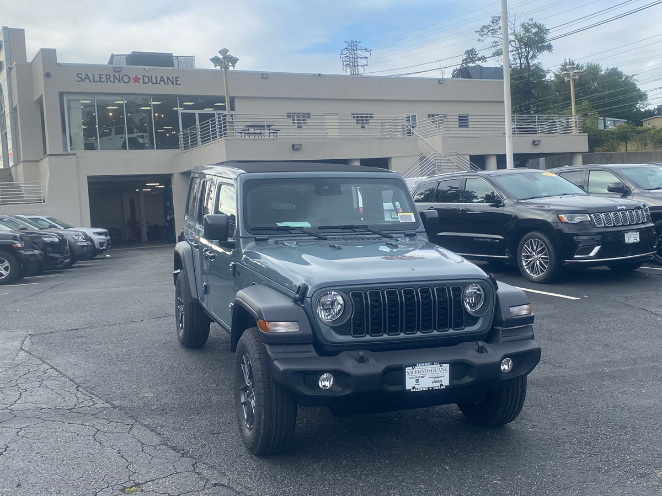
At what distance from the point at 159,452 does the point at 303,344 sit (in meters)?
1.32

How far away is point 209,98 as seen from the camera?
36425 millimetres

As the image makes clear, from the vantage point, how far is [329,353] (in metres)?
4.14

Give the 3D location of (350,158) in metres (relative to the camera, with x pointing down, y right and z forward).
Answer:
(-3.90, 0.86, 31.03)

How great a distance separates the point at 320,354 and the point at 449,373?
76 centimetres

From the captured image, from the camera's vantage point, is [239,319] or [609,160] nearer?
[239,319]

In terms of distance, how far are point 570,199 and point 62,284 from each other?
10.9 metres

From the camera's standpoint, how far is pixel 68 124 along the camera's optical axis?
110 ft

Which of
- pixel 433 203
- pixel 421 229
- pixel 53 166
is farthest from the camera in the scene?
pixel 53 166

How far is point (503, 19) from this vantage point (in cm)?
2349

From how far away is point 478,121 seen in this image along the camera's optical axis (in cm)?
3551

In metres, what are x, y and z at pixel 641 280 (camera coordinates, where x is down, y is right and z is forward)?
(0.49, 4.61, 10.48)

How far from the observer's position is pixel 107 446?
15.6 feet

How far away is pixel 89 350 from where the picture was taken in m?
7.81

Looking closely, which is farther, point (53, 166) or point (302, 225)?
point (53, 166)

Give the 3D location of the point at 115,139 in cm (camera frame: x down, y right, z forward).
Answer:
(-525, -1044, 3446)

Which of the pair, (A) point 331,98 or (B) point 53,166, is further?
(A) point 331,98

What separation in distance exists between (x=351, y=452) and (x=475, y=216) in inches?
300

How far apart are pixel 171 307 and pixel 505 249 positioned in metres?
5.23

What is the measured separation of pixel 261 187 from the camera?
5.76 m

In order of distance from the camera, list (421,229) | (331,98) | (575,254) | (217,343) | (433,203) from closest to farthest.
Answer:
(421,229), (217,343), (575,254), (433,203), (331,98)

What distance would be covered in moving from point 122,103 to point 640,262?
29338 mm

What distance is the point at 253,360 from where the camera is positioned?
4277 mm
